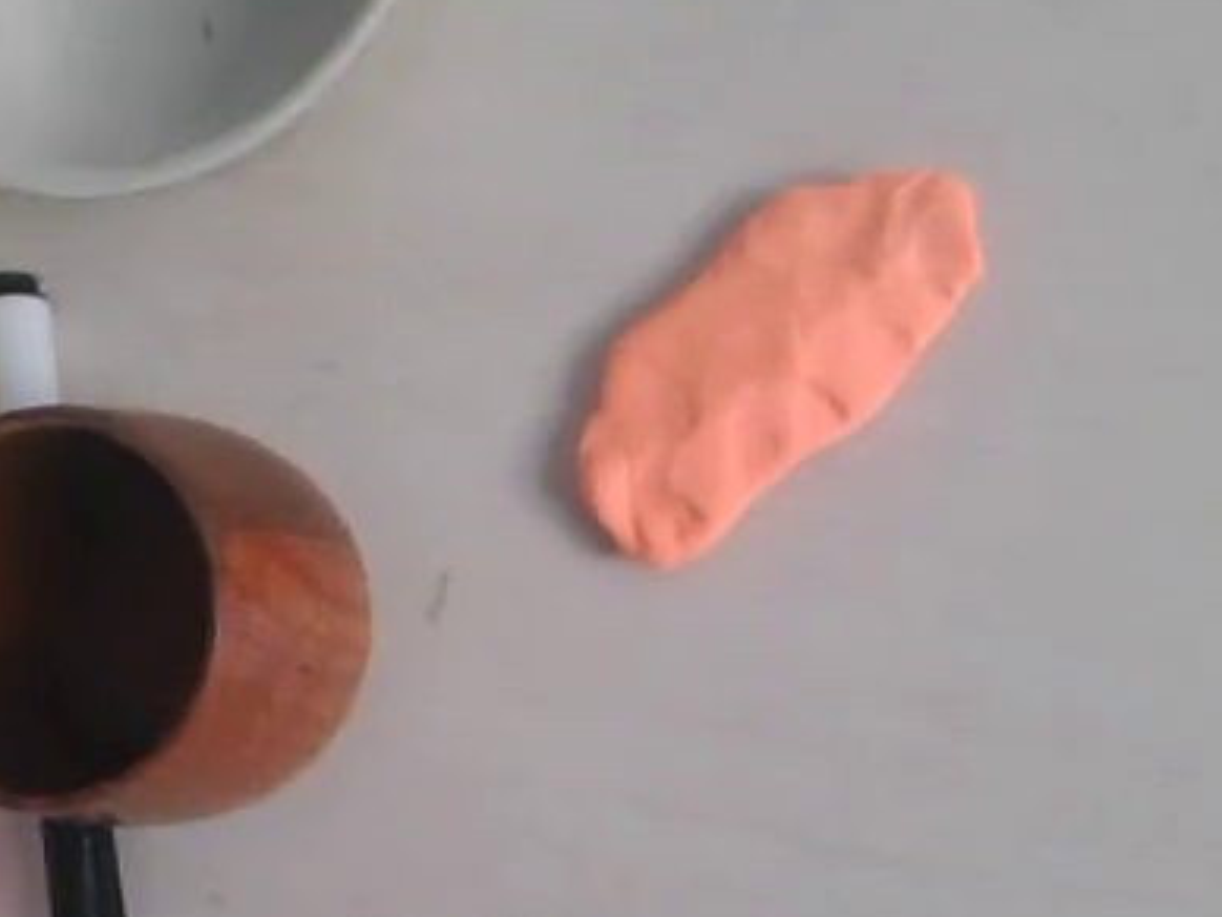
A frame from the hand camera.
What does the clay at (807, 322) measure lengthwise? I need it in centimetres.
8.8 cm
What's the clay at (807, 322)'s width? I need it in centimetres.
4.2 cm
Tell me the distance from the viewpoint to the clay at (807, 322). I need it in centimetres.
28.6 cm
